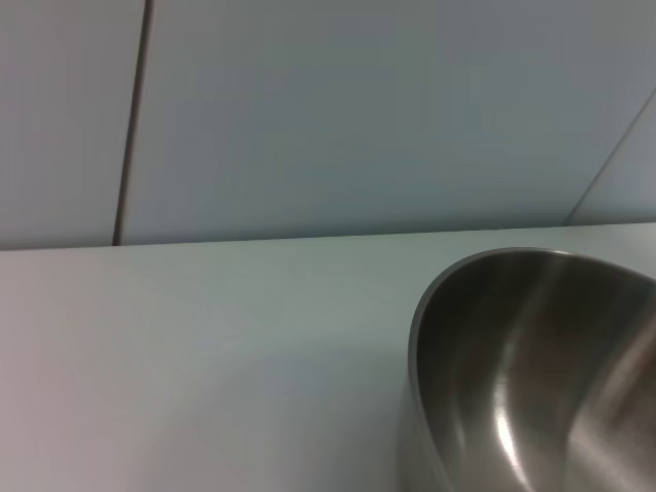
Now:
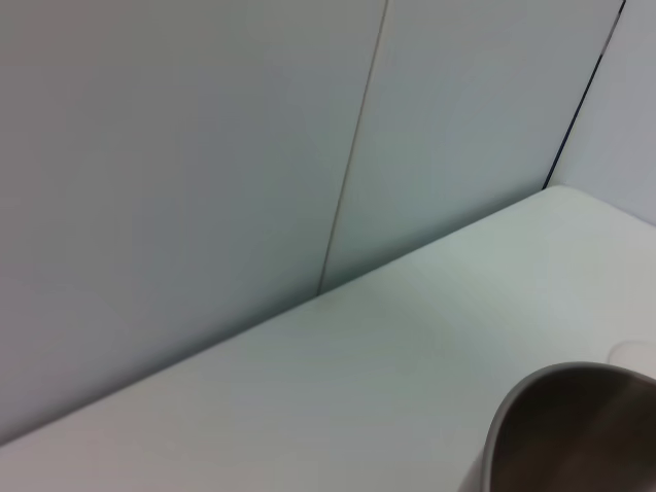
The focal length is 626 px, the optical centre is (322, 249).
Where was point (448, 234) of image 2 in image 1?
out of view
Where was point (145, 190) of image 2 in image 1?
[508, 56]
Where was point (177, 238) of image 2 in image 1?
[504, 112]
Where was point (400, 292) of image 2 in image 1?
[642, 247]
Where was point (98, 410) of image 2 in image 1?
[393, 238]
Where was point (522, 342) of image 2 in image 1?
out of view
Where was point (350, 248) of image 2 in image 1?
[608, 192]
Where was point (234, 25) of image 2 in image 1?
out of view
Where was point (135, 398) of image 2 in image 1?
[420, 241]
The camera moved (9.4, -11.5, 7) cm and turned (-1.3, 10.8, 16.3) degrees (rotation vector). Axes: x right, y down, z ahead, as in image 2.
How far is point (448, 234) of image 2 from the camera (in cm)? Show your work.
In image 1: out of view, so can't triangulate
Estimated depth: about 65.0 cm
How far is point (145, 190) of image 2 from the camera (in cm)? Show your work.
In image 1: (508, 56)
Lens distortion: small
With the camera's turn undone = (508, 56) rotated by (1.3, -10.8, -16.3) degrees = (326, 19)
Shift in x = 326 - 145 = 181 px
Pixels from centre = 326 - 322 = 4 px
Depth = (focal length * move right - pixels from centre * move ahead) / shift = (626 * 9.4 - 4 * 7) / 181 = (5884.4 - 28) / 181 = 5856.4 / 181 = 32.4 cm
